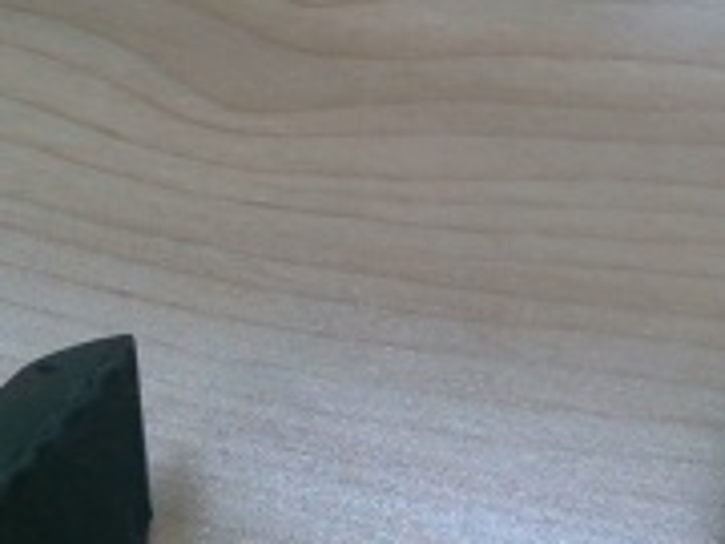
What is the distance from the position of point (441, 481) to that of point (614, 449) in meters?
0.022

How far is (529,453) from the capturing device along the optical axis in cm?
10.6

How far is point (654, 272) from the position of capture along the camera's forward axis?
0.119 m

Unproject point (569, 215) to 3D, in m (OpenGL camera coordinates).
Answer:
(0.030, 0.008, -0.125)

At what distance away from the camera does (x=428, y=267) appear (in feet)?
0.397

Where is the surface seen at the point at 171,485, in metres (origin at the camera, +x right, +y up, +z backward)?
(-0.023, -0.026, -0.105)

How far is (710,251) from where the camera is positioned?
12.1 centimetres

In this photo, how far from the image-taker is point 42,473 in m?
0.068

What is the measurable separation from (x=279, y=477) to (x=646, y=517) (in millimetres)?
44

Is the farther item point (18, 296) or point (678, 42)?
point (678, 42)

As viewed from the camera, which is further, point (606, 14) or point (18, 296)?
point (606, 14)

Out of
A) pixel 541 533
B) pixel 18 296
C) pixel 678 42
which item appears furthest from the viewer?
pixel 678 42

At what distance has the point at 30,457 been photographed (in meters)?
0.067

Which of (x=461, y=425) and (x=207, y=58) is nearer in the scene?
(x=461, y=425)

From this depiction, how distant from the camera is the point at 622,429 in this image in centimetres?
10.7

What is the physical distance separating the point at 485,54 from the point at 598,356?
0.056 meters

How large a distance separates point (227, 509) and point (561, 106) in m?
0.079

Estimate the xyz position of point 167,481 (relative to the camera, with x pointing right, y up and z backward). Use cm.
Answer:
(-2.3, -2.5, -10.6)

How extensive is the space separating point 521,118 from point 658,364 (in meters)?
0.045

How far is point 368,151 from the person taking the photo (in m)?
0.133

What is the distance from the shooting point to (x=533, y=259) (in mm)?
121

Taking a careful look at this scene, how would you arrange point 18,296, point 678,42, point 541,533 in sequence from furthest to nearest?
point 678,42, point 18,296, point 541,533

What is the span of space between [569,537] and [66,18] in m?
0.115
